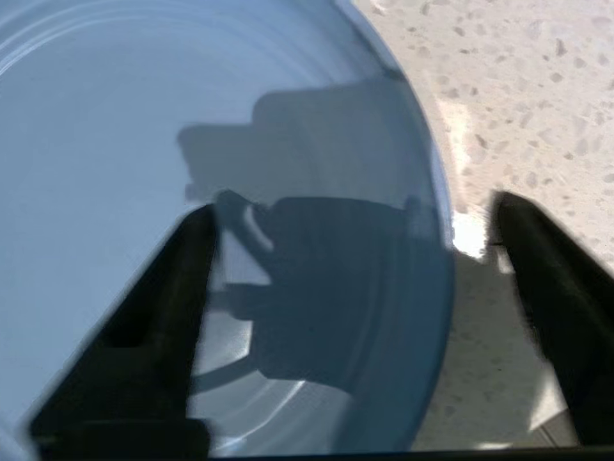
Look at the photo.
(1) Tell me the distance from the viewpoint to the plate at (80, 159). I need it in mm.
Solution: 148 millimetres.
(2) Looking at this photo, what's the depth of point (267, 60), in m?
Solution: 0.137 metres.
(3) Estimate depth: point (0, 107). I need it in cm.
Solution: 15.0 centimetres.
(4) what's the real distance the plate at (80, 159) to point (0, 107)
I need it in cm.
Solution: 3.4 centimetres.
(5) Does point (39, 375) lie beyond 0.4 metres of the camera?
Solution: No.
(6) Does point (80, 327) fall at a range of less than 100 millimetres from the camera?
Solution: No.
